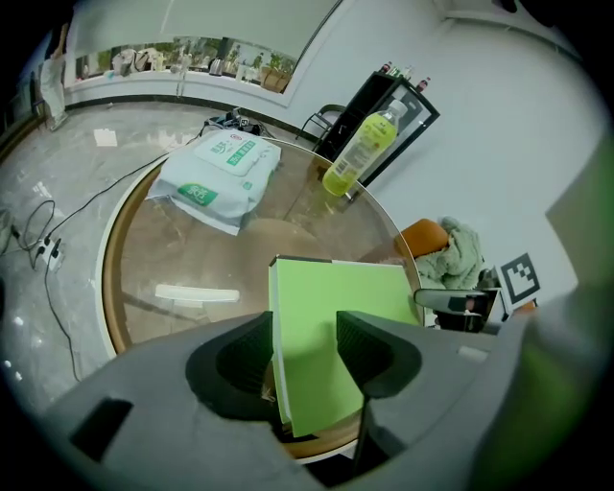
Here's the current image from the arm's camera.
Estimate depth: the book at (325, 297).
Answer:
0.139m.
Work out how far point (316, 322) is from the camera's viewpoint.
Answer:
0.122m.
how far away is point (409, 214) from the camera in this shot
Answer:
1.049m.
Can you tell how far point (340, 235) is from the camera?
Answer:
0.239m.
From the camera, how far is point (355, 280)?
Answer:
0.171m.
Of point (338, 147) and point (379, 163), which lies nearer to the camera?
Answer:
Point (379, 163).
